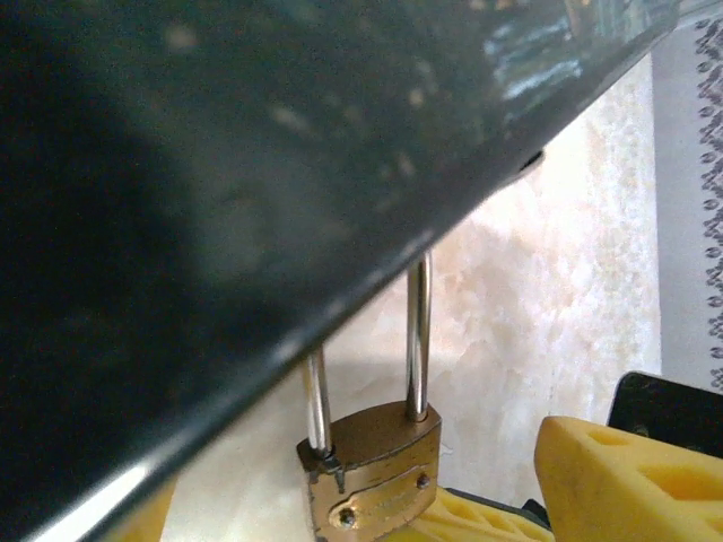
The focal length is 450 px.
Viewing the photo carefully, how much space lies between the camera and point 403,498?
3.99 inches

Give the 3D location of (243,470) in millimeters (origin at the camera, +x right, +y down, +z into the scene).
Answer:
(-29, 51, 114)

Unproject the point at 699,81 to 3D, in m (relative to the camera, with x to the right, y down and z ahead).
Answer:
(0.441, -0.246, 0.561)

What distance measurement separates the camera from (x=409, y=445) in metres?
0.10

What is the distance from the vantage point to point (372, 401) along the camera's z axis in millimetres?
151

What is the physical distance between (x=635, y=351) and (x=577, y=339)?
15.7cm

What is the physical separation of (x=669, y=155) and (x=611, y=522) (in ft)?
2.15

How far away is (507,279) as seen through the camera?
22.7 cm

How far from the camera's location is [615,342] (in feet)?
1.18

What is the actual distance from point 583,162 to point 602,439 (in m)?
0.30

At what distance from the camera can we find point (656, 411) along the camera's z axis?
14.2cm

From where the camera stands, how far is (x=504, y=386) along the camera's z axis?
0.22 metres

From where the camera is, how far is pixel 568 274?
0.959 ft

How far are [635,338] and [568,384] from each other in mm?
179

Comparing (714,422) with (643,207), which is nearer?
(714,422)

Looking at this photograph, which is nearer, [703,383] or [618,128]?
[618,128]

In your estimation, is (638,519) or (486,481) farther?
(486,481)

